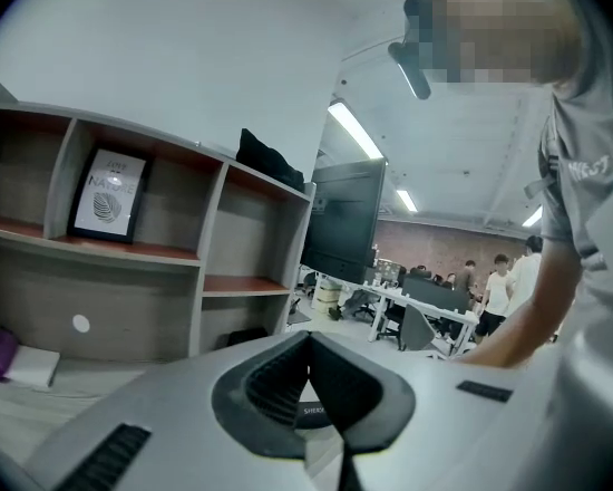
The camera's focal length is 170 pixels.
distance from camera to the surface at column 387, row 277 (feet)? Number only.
7.6

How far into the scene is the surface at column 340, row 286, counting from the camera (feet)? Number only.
10.1

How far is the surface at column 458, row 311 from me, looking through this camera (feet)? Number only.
4.7

